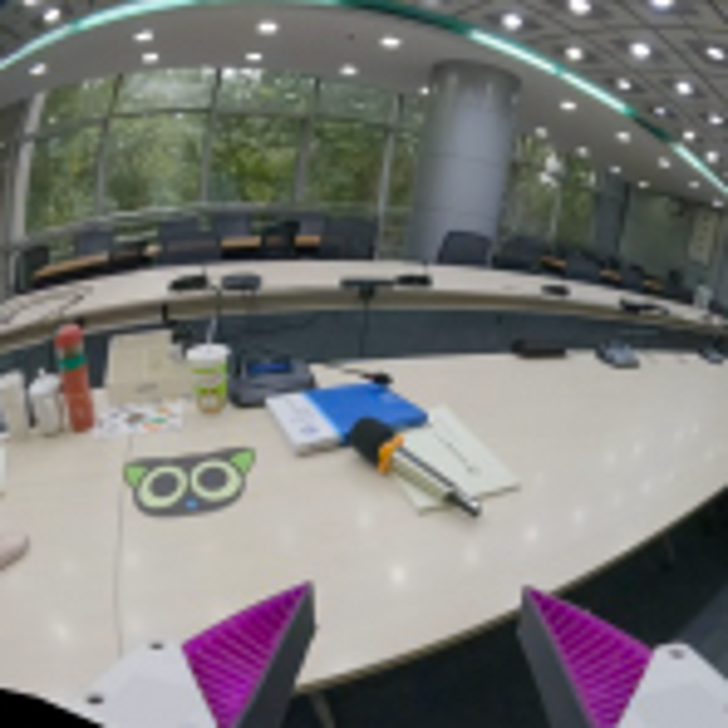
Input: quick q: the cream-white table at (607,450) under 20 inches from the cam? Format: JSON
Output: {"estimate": false}
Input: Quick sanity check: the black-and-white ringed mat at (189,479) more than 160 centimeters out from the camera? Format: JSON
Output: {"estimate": false}
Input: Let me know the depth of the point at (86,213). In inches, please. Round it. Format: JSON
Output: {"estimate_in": 169}
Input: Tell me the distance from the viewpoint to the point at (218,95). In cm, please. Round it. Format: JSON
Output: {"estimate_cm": 447}
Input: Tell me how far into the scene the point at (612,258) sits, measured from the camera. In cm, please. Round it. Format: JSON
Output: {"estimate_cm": 799}
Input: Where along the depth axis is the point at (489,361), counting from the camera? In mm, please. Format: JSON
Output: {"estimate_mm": 1343}
